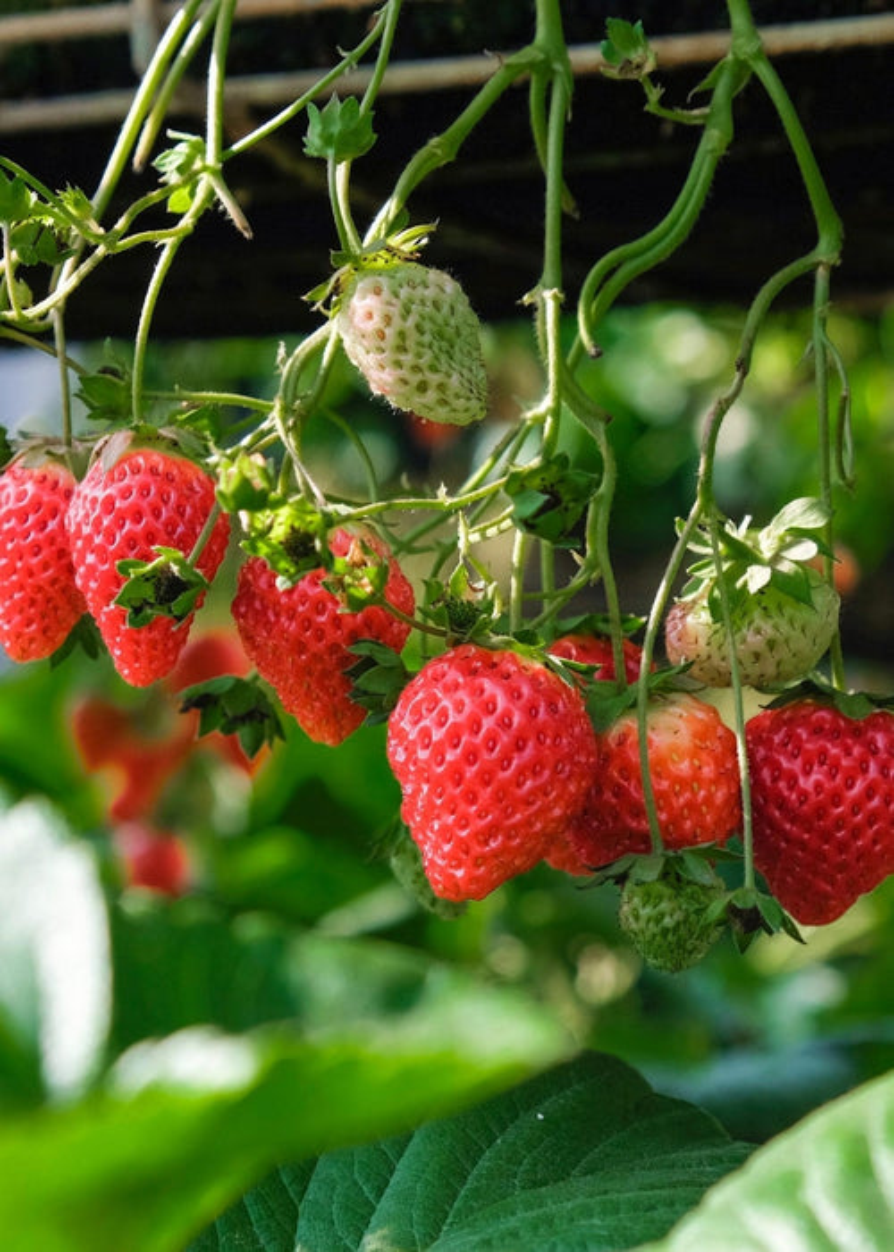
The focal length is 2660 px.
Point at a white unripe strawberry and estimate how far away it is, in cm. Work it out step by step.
Location: (755, 635)
Edges: (666, 650), (837, 621)
Size in pixels = √((837 − 666)² + (650 − 621)²) = 173 px
True size ≈ 3.1 cm
Distance = focal length × true size ÷ size in pixels = 2660 × 3.1 ÷ 173 = 47.7 cm
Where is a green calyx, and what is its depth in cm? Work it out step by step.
Location: (760, 557)
Edges: (680, 594), (826, 524)
Size in pixels = √((826 − 680)² + (594 − 524)²) = 162 px
True size ≈ 2.9 cm
Distance = focal length × true size ÷ size in pixels = 2660 × 2.9 ÷ 162 = 47.6 cm
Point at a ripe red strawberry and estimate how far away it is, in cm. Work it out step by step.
Location: (487, 766)
Edges: (472, 898), (501, 651)
Size in pixels = √((501 − 472)² + (898 − 651)²) = 249 px
True size ≈ 4.2 cm
Distance = focal length × true size ÷ size in pixels = 2660 × 4.2 ÷ 249 = 44.9 cm
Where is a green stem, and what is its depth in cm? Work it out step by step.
Location: (825, 444)
Edges: (818, 269), (839, 687)
Size in pixels = √((839 − 818)² + (687 − 269)²) = 419 px
True size ≈ 7.4 cm
Distance = focal length × true size ÷ size in pixels = 2660 × 7.4 ÷ 419 = 47.0 cm
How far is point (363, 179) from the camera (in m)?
0.59
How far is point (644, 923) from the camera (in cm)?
44.1
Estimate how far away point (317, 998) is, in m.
0.45
